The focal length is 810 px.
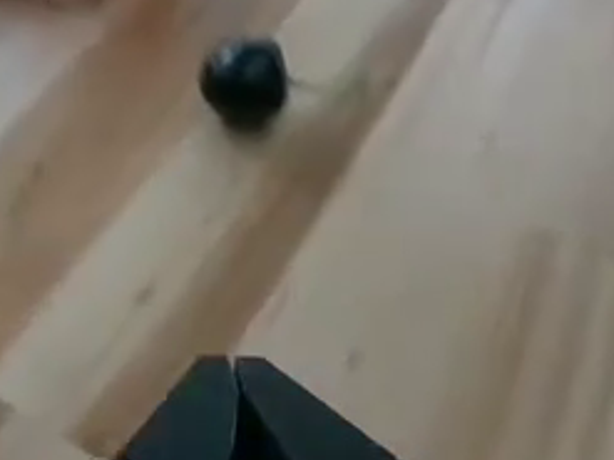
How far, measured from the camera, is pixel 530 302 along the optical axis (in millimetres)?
208

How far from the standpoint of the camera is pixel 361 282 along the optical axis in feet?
0.664

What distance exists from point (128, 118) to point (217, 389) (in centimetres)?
14.8

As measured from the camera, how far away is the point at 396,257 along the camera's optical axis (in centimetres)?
21.0

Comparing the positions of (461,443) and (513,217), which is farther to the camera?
(513,217)

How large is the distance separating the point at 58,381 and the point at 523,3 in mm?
211

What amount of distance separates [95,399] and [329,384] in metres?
0.052

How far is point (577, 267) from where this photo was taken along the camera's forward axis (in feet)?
0.717

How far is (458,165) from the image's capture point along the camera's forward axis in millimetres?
237

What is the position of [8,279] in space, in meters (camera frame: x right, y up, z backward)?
(-0.071, -0.012, -0.183)

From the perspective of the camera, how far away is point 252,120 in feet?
0.765

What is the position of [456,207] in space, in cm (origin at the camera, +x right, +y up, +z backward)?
(3.9, 0.6, -22.5)

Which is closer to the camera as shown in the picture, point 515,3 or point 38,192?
point 38,192

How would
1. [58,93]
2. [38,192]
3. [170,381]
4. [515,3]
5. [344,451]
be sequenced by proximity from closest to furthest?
[344,451], [170,381], [38,192], [58,93], [515,3]

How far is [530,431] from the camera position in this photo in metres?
0.184

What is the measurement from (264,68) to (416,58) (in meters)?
0.066

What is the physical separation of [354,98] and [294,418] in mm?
174

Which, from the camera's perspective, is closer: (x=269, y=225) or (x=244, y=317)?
(x=244, y=317)

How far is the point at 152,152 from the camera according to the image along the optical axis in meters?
0.218

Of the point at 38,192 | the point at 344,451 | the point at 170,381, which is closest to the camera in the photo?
the point at 344,451

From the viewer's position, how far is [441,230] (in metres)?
0.219

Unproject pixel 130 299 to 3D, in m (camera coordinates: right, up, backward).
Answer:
(-0.042, -0.016, -0.186)

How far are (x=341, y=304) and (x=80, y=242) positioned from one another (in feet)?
0.215
